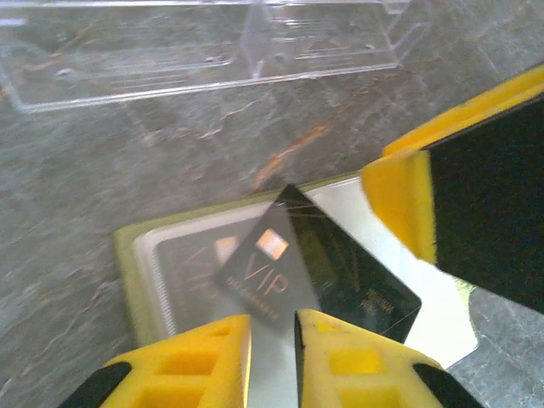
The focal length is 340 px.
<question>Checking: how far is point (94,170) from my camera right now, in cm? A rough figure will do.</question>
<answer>About 13 centimeters</answer>
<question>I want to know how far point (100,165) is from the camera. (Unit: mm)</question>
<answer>About 132 millimeters</answer>
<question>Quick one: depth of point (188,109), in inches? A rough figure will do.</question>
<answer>About 6 inches</answer>
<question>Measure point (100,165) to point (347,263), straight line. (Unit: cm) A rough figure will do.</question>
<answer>About 11 centimeters</answer>
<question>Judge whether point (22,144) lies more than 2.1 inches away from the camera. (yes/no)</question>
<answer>Yes</answer>
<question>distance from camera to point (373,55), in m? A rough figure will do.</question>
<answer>About 0.20 meters</answer>
